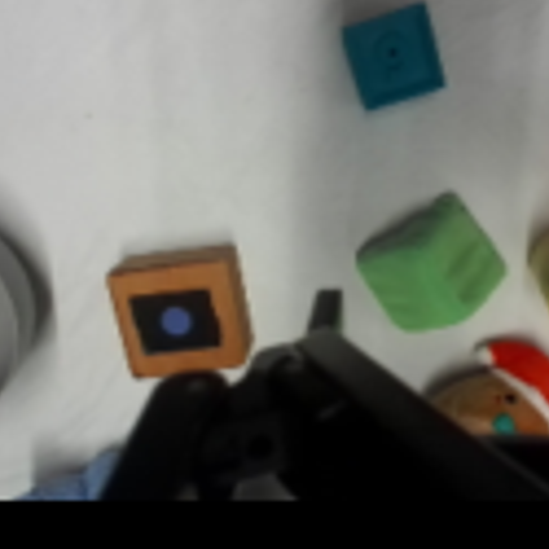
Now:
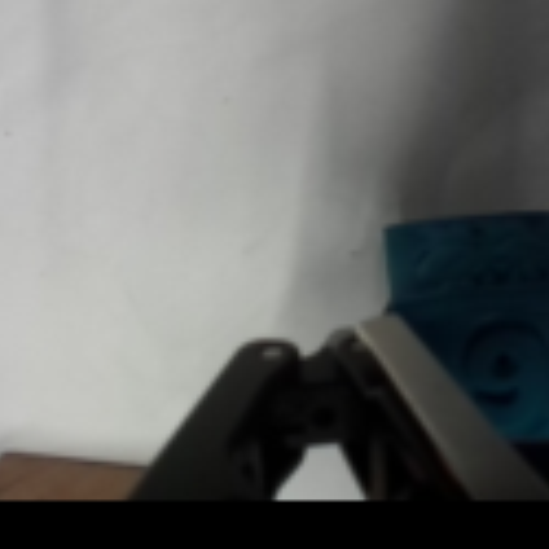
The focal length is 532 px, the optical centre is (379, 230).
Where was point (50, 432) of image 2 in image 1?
[153, 234]
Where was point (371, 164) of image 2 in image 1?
[298, 41]
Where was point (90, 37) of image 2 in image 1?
[150, 3]
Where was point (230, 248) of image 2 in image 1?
[236, 100]
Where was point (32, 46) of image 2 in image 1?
[122, 12]
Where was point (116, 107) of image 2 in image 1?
[167, 36]
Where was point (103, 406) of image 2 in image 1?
[181, 210]
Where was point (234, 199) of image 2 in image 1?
[234, 73]
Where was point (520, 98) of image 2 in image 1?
out of view
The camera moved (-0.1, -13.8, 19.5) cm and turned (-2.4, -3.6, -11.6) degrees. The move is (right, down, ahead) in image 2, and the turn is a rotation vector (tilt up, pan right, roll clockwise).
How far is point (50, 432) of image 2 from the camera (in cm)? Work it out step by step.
In image 1: (153, 234)
Lens distortion: small
Corrected for the turn = (153, 234) rotated by (2.4, 3.6, 11.6) degrees = (197, 171)
Parallax in y = 171 − 432 = -261 px
Pixels from centre = 171 − 230 = -59 px
Depth = (focal length × move down − pixels from centre × move ahead) / parallax = (532 × (-13.8) − (-59) × 19.5) / (-261) = (-7341.6 − (-1150.5)) / (-261) = -6191.1 / (-261) = 23.7 cm
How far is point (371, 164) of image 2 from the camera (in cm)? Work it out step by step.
In image 1: (298, 41)
Lens distortion: small
Corrected for the turn = (298, 41) rotated by (2.4, 3.6, 11.6) degrees = (373, 7)
Parallax in y = 7 − 164 = -157 px
Pixels from centre = 7 − 230 = -223 px
Depth = (focal length × move down − pixels from centre × move ahead) / parallax = (532 × (-13.8) − (-223) × 19.5) / (-157) = (-7341.6 − (-4348.5)) / (-157) = -2993.1 / (-157) = 19.1 cm
